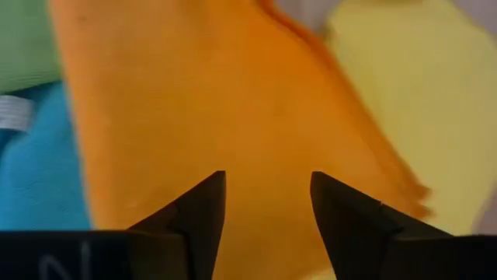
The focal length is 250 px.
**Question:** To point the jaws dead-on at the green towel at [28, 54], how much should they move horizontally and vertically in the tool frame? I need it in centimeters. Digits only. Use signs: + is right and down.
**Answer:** -14.9, -5.4

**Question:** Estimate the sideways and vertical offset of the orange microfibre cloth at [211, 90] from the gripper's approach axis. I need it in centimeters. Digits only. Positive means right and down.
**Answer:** -3.7, -3.0

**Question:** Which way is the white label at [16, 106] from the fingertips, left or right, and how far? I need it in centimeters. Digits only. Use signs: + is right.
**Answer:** -15.3

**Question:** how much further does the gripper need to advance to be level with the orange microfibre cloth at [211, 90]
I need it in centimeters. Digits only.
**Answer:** 7.6

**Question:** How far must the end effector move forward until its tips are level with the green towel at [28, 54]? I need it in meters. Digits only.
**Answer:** 0.067

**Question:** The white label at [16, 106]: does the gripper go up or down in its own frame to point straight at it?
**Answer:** up

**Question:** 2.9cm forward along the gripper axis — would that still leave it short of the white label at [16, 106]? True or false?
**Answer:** true

